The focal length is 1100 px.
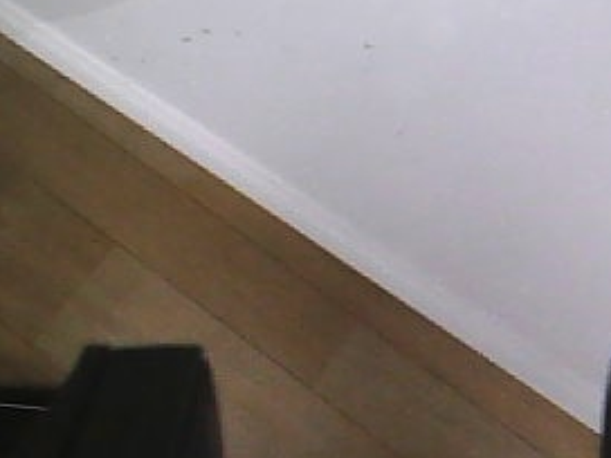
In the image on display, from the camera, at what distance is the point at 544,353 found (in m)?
0.313

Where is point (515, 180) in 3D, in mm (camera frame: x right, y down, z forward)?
(63, -14, 327)

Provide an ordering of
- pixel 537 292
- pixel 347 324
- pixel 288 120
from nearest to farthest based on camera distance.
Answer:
pixel 537 292
pixel 288 120
pixel 347 324

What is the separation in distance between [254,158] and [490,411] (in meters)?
0.786

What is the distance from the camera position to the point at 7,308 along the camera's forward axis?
1.155 meters

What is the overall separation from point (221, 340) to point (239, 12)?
79.4cm

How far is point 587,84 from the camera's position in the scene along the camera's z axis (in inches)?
13.11

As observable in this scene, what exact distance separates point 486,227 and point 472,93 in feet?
0.142

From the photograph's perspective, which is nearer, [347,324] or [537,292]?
[537,292]

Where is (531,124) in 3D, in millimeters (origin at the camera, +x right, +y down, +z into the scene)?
(69, -32, 331)

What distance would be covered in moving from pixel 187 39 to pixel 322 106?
49 mm

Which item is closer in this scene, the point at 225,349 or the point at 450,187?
the point at 450,187

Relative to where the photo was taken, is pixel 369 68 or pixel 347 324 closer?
pixel 369 68

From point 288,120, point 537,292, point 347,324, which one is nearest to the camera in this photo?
point 537,292

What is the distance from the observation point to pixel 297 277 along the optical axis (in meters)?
1.130

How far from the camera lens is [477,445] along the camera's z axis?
1.067 meters

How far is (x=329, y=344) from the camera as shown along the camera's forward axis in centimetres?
110.8

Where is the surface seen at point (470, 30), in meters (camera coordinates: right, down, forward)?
(0.052, -0.062, 0.341)

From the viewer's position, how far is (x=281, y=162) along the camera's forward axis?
336mm

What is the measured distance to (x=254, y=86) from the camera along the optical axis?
1.125 ft

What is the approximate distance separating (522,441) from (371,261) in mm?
785

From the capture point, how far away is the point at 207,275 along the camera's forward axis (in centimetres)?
114.1

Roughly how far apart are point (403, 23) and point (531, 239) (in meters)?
0.080
